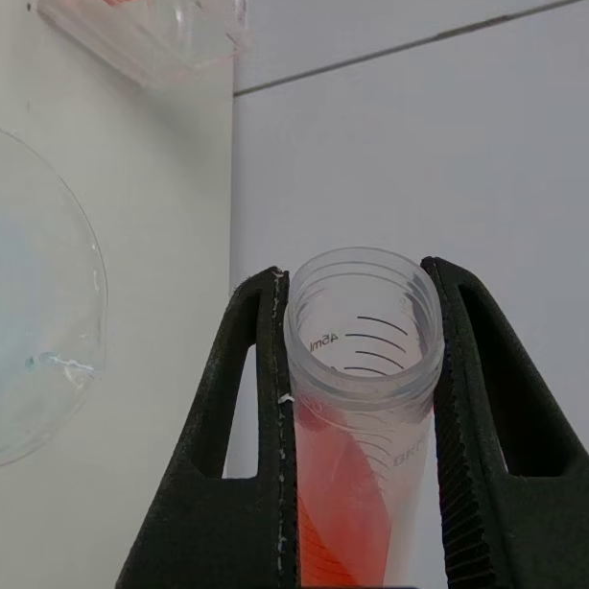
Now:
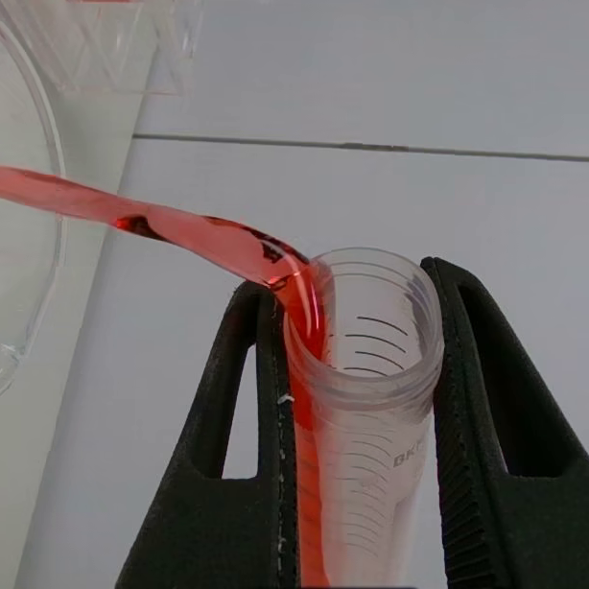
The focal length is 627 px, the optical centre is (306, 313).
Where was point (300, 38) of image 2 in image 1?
out of view
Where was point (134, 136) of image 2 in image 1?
[235, 95]
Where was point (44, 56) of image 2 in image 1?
[118, 61]
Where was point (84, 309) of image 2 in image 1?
[227, 273]
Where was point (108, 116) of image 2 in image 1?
[202, 88]
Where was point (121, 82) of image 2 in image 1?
[191, 60]
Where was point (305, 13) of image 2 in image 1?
out of view
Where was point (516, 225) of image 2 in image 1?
out of view
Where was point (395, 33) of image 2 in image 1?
out of view
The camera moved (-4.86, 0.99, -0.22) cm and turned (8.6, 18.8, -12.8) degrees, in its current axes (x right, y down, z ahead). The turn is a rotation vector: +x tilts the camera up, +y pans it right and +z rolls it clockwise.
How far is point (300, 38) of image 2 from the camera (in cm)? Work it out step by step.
Match in image 1: out of view, so can't triangulate
Estimated depth ≈ 47.1 cm
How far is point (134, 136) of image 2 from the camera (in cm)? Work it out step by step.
Match in image 1: (235, 95)
Lens distortion: small
Corrected for the turn = (235, 95) rotated by (-8.6, -18.8, 12.8) degrees = (64, 149)
Parallax in x = 64 − 134 = -70 px
Pixels from centre = 64 − 306 = -242 px
Depth = (focal length × move right − pixels from centre × move ahead) ÷ parallax = (627 × (-4.86) − (-242) × (-0.22)) ÷ (-70) = (-3047.22 − 53.24) ÷ (-70) = -3100.46 ÷ (-70) = 44.3 cm
